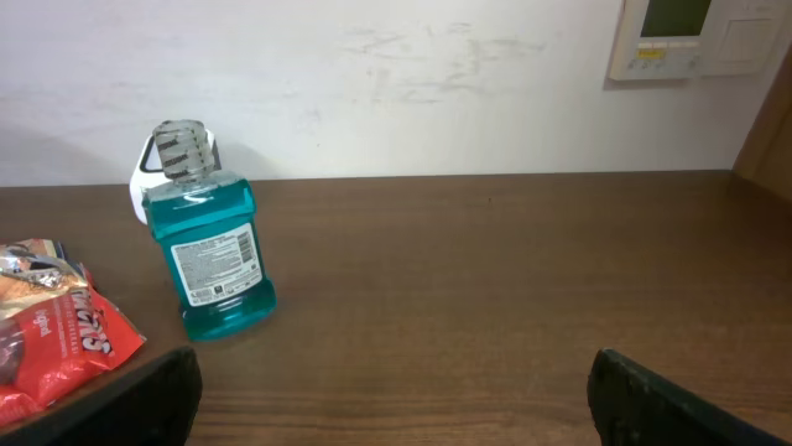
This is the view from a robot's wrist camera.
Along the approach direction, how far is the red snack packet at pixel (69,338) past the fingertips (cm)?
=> 15.7 cm
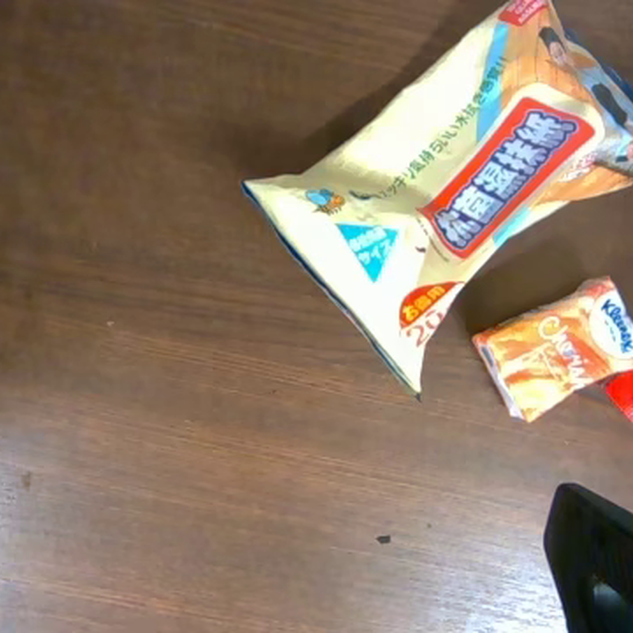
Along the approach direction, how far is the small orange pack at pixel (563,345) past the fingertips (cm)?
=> 19.1 cm
